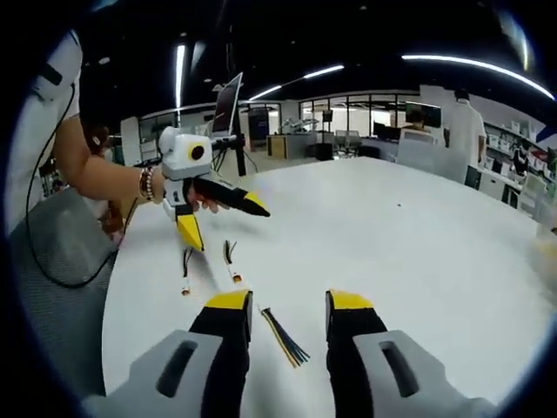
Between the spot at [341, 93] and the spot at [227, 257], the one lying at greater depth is the spot at [341, 93].
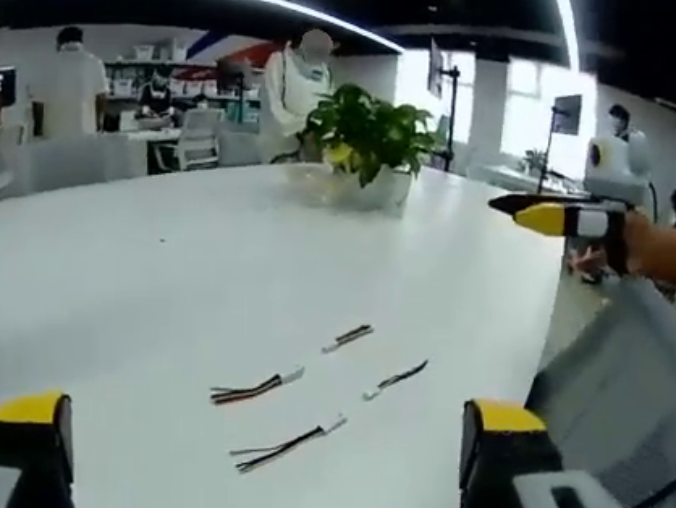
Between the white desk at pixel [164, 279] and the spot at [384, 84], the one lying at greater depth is the spot at [384, 84].
